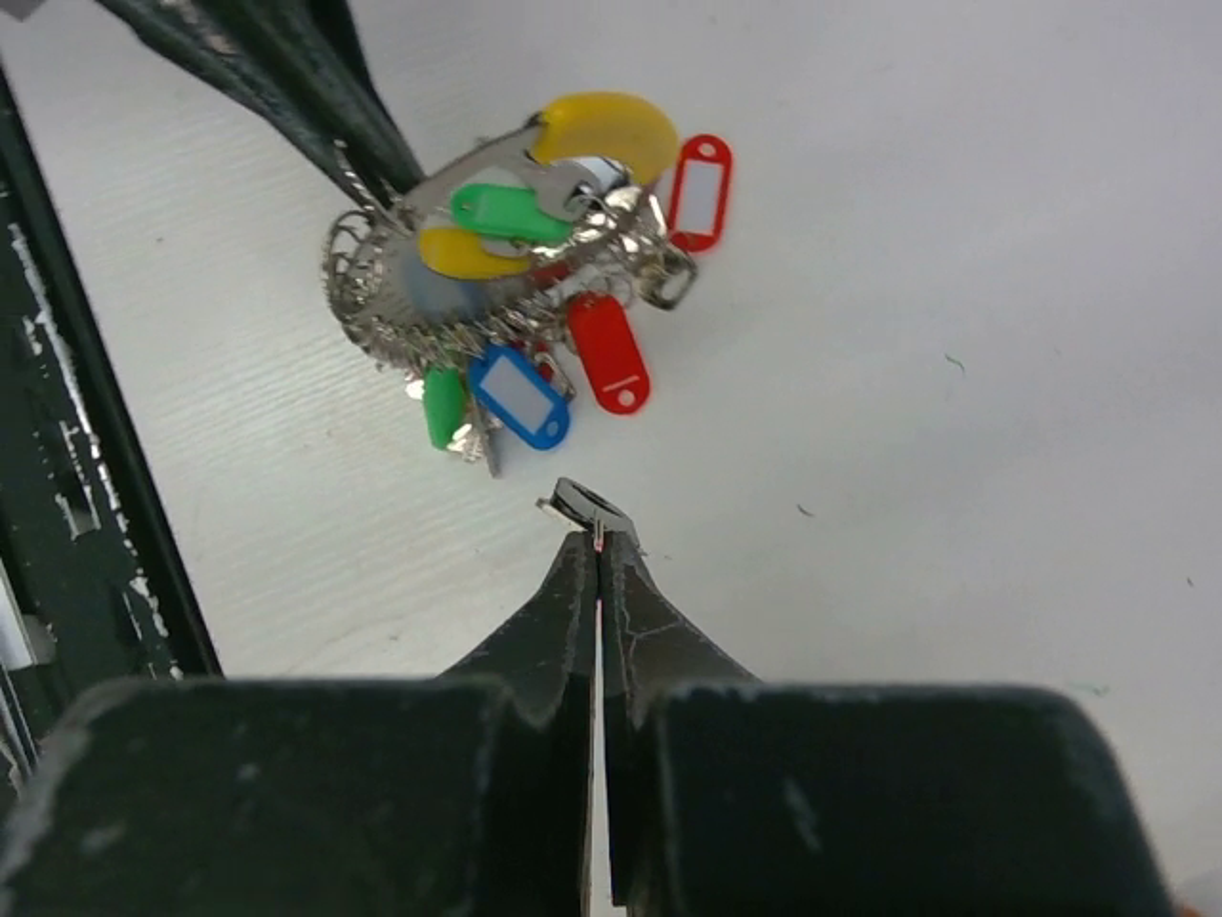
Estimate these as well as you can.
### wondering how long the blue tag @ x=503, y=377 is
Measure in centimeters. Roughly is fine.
4 centimeters.

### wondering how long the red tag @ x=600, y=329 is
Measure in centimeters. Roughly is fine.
5 centimeters.

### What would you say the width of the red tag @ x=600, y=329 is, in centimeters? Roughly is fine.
2 centimeters.

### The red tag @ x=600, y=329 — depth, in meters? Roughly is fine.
0.28 meters.

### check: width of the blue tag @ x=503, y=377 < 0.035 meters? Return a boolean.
True

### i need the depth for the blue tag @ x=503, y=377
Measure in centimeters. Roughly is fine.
27 centimeters.

